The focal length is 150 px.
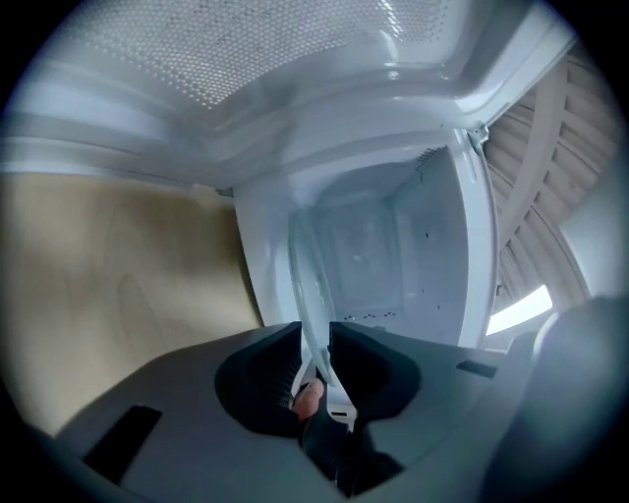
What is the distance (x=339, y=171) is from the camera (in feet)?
0.379

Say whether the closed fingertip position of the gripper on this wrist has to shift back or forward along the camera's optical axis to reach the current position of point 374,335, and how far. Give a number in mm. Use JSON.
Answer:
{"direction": "back", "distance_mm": 38}

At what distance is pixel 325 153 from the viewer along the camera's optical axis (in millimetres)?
97

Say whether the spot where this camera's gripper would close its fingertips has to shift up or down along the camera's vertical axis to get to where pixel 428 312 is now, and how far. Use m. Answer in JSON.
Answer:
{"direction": "down", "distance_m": 0.062}

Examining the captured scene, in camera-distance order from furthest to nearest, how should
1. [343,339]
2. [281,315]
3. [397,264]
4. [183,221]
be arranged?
[397,264] > [281,315] > [183,221] > [343,339]

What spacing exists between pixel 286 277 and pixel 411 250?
0.885 ft

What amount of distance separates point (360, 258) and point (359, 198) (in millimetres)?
151

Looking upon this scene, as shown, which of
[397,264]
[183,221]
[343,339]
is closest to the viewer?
[343,339]

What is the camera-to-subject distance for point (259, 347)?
0.064 m

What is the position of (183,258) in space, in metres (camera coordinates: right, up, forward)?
(-0.108, -0.006, 0.099)

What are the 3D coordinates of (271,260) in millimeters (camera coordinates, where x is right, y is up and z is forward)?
(-44, -9, 145)

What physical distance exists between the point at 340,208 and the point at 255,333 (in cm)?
33.3

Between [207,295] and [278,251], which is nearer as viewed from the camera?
[207,295]

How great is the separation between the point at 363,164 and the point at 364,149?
0.049 feet

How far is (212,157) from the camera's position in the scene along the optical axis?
7.1 centimetres

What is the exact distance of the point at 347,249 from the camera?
0.378 metres

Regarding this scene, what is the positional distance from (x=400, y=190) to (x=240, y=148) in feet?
0.859

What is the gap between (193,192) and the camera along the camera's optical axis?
0.092 m

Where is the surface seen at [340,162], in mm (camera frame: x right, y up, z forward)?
(20, 72, 108)

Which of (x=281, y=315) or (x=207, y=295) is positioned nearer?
(x=207, y=295)

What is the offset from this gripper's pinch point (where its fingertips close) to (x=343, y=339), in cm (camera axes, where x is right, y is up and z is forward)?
(0.9, 0.1, -2.9)

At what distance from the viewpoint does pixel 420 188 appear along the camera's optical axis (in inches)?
6.40

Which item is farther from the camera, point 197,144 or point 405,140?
point 405,140

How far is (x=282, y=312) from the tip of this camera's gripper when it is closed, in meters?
0.062

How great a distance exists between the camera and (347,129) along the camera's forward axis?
0.074 meters

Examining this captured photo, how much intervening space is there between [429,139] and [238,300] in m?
0.231

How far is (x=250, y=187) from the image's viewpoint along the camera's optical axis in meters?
0.120
